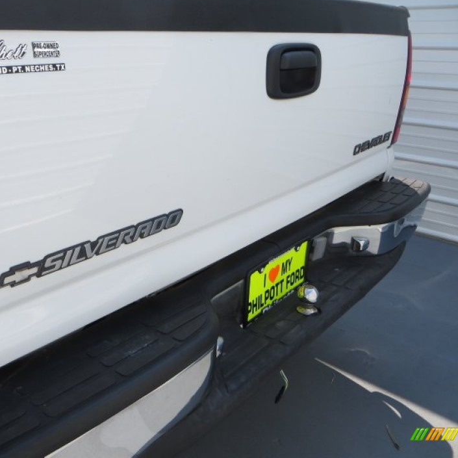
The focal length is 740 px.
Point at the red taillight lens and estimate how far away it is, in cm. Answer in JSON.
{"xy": [404, 92], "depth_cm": 261.6}
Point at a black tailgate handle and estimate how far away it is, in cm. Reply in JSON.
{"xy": [292, 70], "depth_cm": 193.3}
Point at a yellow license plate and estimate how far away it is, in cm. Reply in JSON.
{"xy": [275, 281], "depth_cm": 211.5}
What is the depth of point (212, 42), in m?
1.701
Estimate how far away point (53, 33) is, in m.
1.417
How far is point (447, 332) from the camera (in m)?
2.891
